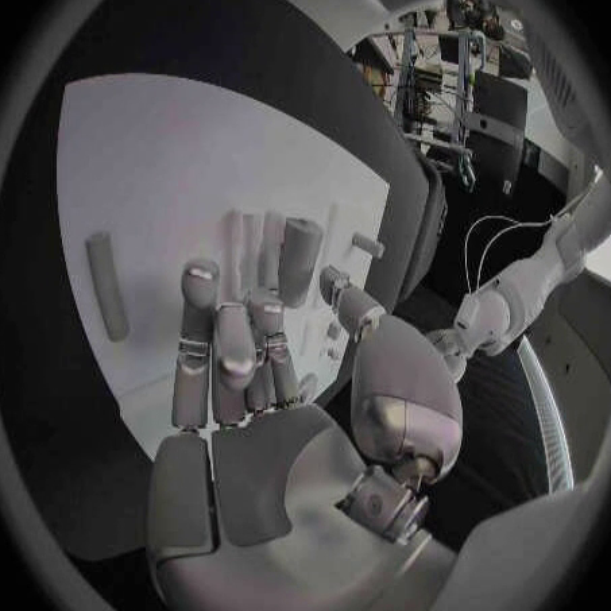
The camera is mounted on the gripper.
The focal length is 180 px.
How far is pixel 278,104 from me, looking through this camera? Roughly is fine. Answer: Roughly 11 centimetres.
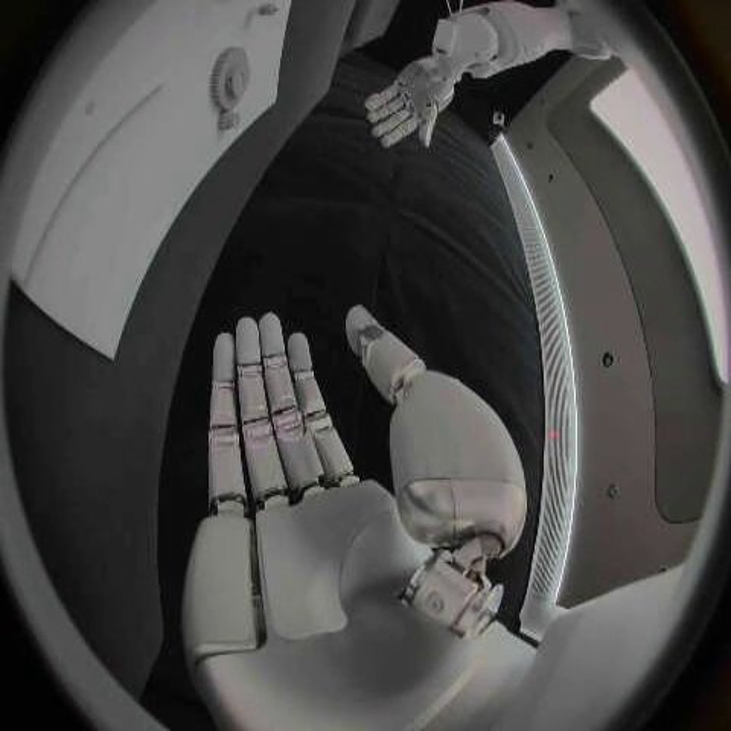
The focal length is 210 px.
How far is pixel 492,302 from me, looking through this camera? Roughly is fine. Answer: Roughly 103 centimetres.
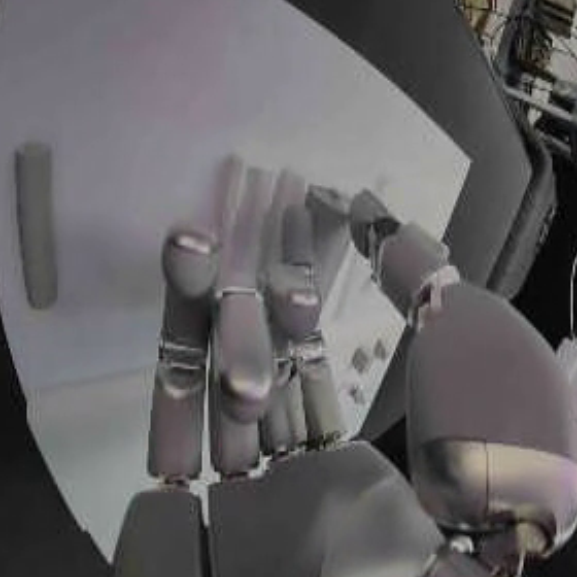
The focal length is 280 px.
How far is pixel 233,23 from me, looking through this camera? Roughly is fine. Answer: Roughly 10 centimetres.
